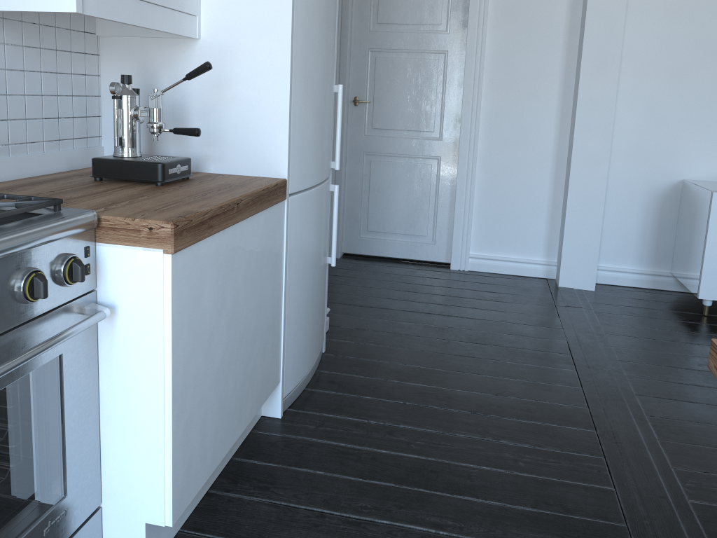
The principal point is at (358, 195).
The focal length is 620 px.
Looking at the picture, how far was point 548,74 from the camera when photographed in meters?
4.00

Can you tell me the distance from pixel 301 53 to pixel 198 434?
124cm

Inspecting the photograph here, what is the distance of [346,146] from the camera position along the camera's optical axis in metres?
4.40

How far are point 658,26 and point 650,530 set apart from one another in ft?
10.1

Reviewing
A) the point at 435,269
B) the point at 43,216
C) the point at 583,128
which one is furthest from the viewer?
the point at 435,269

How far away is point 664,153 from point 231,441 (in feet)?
10.8

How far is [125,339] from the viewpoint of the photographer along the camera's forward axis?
1.40 metres

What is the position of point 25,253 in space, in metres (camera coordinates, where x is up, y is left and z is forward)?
(-0.11, 0.63, 1.17)

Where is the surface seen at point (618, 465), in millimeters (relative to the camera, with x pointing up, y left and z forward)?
(-891, -859, 2036)

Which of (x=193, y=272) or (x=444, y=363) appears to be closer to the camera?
(x=193, y=272)

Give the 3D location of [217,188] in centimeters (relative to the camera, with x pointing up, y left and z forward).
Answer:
(2, 41, 181)

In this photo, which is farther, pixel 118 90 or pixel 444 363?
pixel 444 363

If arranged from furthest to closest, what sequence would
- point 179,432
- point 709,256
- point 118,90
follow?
point 709,256, point 118,90, point 179,432

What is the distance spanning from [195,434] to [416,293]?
2.31 meters

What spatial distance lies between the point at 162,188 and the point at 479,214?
9.28 feet

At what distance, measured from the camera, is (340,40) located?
13.8 feet

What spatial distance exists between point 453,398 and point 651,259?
226cm

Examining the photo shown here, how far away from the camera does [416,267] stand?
4.31 m

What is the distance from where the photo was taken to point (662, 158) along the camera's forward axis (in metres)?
3.94

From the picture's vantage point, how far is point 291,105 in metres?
2.08

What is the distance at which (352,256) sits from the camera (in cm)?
462

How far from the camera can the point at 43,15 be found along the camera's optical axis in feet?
6.16

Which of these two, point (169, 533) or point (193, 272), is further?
point (169, 533)
